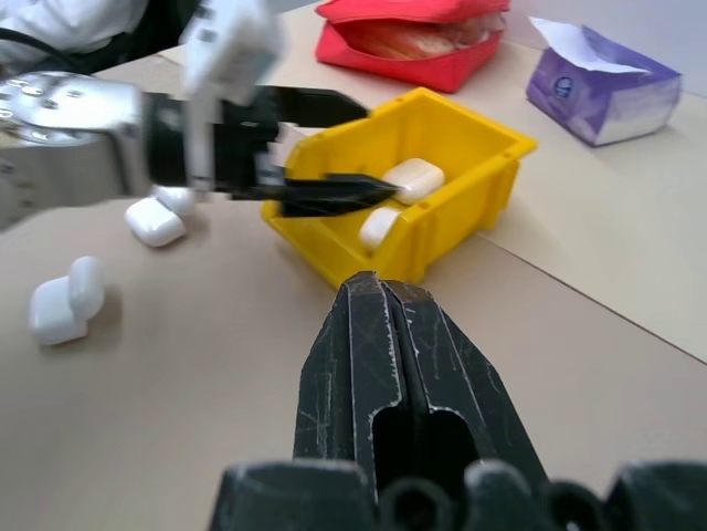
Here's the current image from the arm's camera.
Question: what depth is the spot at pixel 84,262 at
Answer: I'd estimate 29.6 centimeters.

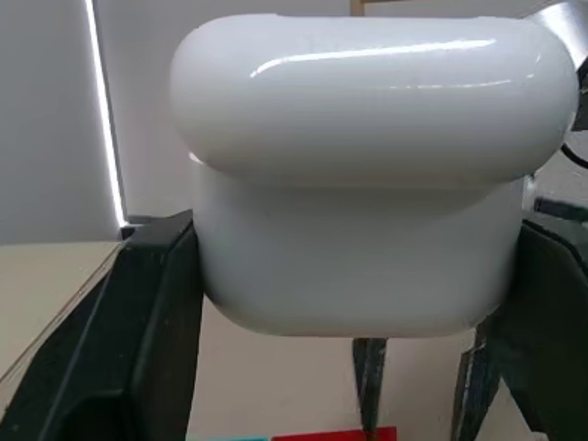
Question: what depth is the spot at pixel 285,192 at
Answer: I'd estimate 8.1 centimeters.

